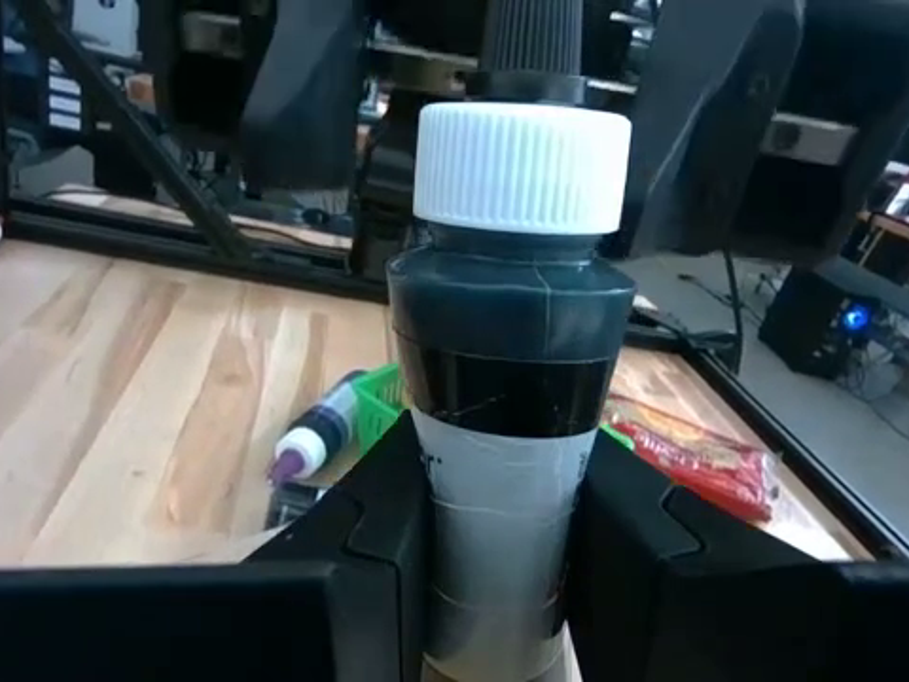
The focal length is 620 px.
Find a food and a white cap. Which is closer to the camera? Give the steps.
Food: pixel (714, 465), depth: about 47.3 cm
White cap: pixel (521, 169), depth: about 7.3 cm
Comparison: 7.3 < 47.3
Closer to the camera: white cap
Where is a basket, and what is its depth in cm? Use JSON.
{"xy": [377, 387], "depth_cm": 39.8}
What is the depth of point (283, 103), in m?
0.109
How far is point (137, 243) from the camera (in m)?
0.581
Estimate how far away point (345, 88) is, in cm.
13.9
